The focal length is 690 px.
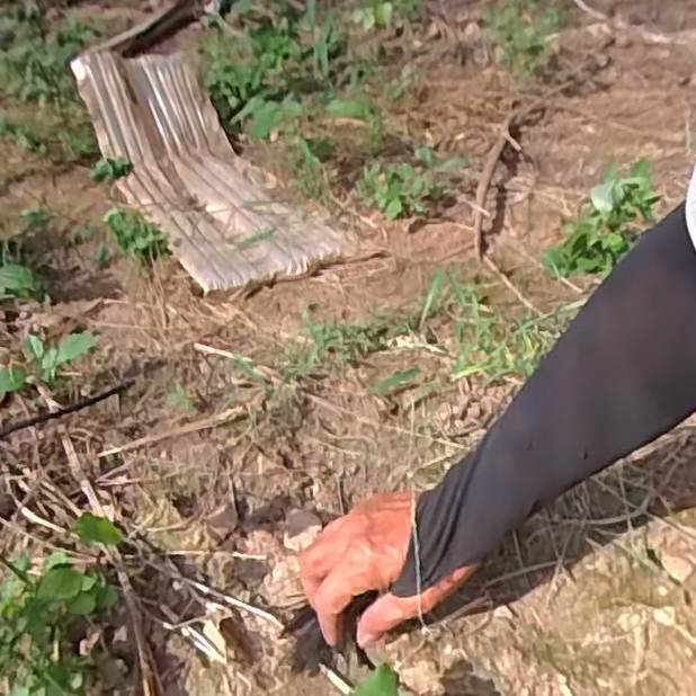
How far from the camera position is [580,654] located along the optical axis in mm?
508

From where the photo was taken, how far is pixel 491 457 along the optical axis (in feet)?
1.418

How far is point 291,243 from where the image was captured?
987 millimetres

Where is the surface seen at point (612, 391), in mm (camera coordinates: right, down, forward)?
(153, 25, 400)

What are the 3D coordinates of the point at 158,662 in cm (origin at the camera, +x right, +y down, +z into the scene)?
(-14.4, 23.9, 52.2)

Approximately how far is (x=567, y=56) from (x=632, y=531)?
1.374 meters

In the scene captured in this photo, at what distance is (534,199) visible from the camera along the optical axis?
110.1 cm

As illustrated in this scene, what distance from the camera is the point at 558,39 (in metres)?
1.625

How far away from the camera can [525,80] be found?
1.505 m

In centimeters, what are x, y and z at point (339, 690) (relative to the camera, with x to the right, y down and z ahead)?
(-0.6, 24.7, 49.6)

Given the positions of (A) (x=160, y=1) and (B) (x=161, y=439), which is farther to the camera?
(A) (x=160, y=1)

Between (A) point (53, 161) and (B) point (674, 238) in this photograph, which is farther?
(A) point (53, 161)

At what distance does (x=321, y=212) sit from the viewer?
108.1 cm

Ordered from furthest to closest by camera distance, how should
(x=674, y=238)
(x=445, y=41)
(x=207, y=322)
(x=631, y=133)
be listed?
1. (x=445, y=41)
2. (x=631, y=133)
3. (x=207, y=322)
4. (x=674, y=238)

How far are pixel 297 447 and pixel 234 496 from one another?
8.0 centimetres

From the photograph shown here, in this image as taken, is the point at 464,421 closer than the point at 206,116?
Yes

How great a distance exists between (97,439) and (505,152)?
2.876ft

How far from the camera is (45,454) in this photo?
64.4cm

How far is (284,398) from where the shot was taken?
0.705 metres

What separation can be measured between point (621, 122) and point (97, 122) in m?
1.003

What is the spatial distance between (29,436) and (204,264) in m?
0.381

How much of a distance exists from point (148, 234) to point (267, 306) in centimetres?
23.1

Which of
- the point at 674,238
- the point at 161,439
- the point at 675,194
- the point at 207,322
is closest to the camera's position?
the point at 674,238
